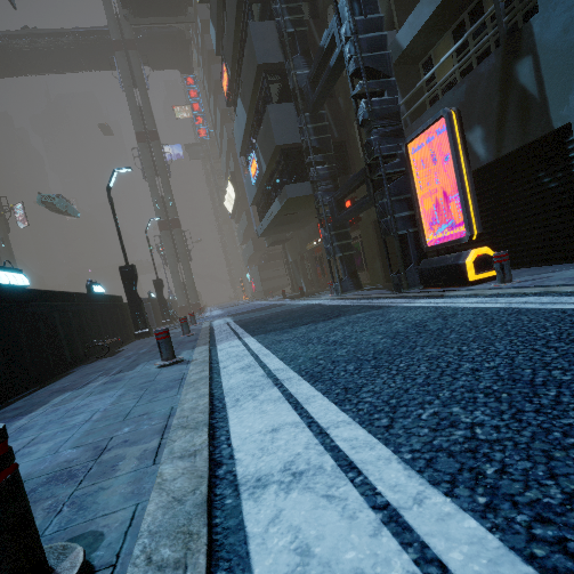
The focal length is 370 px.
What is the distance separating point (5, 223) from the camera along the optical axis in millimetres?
36089

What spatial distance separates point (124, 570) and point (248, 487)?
1.86ft

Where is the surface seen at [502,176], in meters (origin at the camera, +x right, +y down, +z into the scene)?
(4.84, -2.46, 8.11)

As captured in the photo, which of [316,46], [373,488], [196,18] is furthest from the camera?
[196,18]

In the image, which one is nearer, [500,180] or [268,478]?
[268,478]

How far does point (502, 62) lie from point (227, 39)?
1499cm

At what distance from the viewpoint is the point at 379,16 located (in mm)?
9007

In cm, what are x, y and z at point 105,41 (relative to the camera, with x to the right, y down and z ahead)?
(-1851, -2506, 4016)

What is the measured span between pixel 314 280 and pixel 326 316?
1594 centimetres

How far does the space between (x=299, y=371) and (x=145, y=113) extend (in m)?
42.2

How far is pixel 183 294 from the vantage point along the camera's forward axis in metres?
38.7

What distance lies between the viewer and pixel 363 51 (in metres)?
8.96

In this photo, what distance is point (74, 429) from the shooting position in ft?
10.9

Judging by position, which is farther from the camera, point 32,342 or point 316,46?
point 316,46

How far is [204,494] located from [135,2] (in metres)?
40.8

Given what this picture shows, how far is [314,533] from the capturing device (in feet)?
3.95

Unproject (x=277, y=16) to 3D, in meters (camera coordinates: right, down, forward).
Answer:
(-0.27, -9.39, 13.40)

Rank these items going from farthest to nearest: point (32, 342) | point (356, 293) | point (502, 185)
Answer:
point (356, 293), point (502, 185), point (32, 342)

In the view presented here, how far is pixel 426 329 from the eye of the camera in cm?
414

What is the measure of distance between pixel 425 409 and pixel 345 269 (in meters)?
11.6

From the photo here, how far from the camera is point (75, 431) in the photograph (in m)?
3.24

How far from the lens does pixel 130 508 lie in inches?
66.0

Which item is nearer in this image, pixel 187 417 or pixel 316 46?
pixel 187 417
